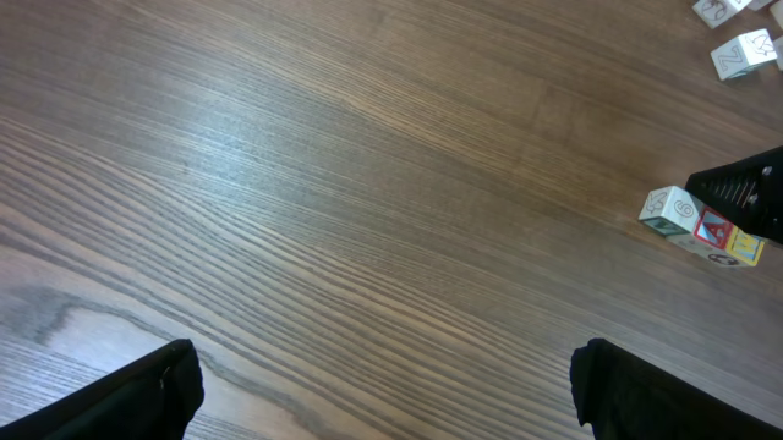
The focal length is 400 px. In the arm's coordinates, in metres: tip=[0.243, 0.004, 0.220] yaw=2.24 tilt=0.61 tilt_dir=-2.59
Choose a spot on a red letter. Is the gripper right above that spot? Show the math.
Red letter: pixel (712, 229)
Spot straight below the gripper: (367, 304)
Gap right in the picture ≈ 0.284 m
Gap up in the picture ≈ 0.065 m
Picture right, in the arm's axes = (cos(yaw), sin(yaw)) = (cos(2.24), sin(2.24)) = (-0.620, 0.784)
Picture up, in the arm's axes = (-sin(yaw), cos(yaw)) = (-0.784, -0.620)
Move = gap right × picture right + gap up × picture up = 0.284 × (-0.620, 0.784) + 0.065 × (-0.784, -0.620) = (-0.227, 0.182) m
New position = tip + move = (0.243, 0.004) + (-0.227, 0.182) = (0.016, 0.186) m
Distance to move = √((-0.227)² + 0.182²) = 0.291 m
Lined up (within 0.02 m)? 0.291 ≥ 0.02, so no
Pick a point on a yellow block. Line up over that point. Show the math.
Yellow block: pixel (745, 248)
Spot straight below the gripper: (367, 304)
Gap right in the picture ≈ 0.313 m
Gap up in the picture ≈ 0.049 m
Picture right, in the arm's axes = (cos(yaw), sin(yaw)) = (cos(2.24), sin(2.24)) = (-0.620, 0.784)
Picture up, in the arm's axes = (-sin(yaw), cos(yaw)) = (-0.784, -0.620)
Move = gap right × picture right + gap up × picture up = 0.313 × (-0.620, 0.784) + 0.049 × (-0.784, -0.620) = (-0.232, 0.215) m
New position = tip + move = (0.243, 0.004) + (-0.232, 0.215) = (0.011, 0.219) m
Distance to move = √((-0.232)² + 0.215²) = 0.316 m
Lined up before the move (within 0.02 m)? 0.316 ≥ 0.02, so no
